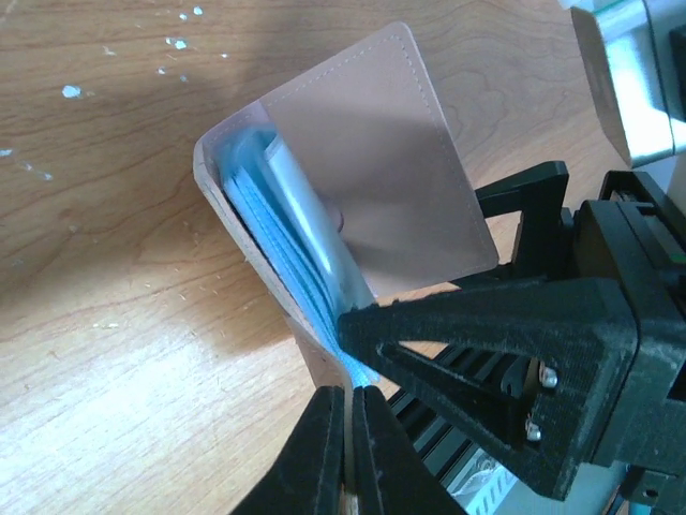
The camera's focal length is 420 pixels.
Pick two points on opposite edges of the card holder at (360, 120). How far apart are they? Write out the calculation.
Physical size ≈ 10.0 cm
Edge pixels: (289, 82), (411, 289)
Apparent size = sqrt((411 - 289)^2 + (289 - 82)^2) = 240 px
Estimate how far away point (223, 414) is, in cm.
17.4
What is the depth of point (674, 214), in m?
0.13
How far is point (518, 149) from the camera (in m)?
0.32
